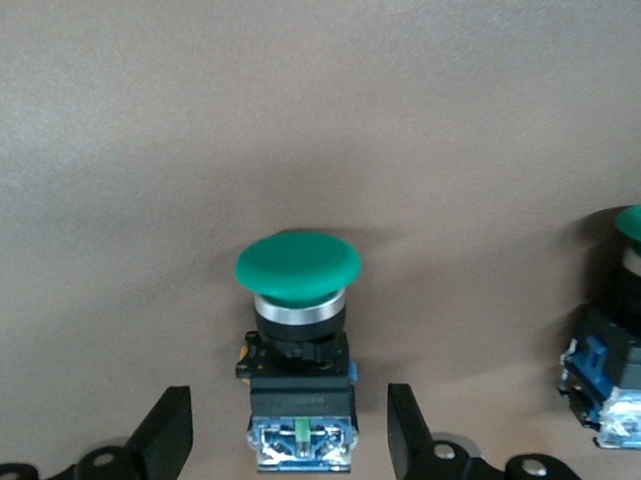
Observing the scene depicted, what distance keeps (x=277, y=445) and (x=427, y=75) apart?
131mm

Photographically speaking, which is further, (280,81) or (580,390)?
(580,390)

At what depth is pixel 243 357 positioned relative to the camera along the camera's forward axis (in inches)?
6.38

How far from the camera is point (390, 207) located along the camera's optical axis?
0.159 metres

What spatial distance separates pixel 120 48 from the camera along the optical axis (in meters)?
0.143

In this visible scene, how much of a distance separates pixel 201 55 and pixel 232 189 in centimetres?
4.3

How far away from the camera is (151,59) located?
0.144m

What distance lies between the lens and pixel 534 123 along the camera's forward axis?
149 millimetres

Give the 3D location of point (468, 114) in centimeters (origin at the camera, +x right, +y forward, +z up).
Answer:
(4.8, 14.9, 4.0)

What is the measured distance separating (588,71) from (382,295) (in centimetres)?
9.9

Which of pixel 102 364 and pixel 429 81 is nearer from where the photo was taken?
pixel 429 81

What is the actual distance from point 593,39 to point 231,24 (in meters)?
0.112

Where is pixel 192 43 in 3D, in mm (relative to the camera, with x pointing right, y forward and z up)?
(-40, 143, 61)

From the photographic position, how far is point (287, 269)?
142 mm

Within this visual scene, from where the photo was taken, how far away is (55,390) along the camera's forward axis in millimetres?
182

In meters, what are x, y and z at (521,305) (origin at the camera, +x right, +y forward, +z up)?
(0.073, 0.170, -0.024)

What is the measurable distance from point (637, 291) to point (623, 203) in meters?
0.031

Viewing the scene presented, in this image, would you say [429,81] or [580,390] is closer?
[429,81]

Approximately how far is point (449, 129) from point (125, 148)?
0.350 feet

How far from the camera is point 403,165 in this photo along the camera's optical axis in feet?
0.505

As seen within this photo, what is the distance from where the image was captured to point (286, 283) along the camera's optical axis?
138 millimetres
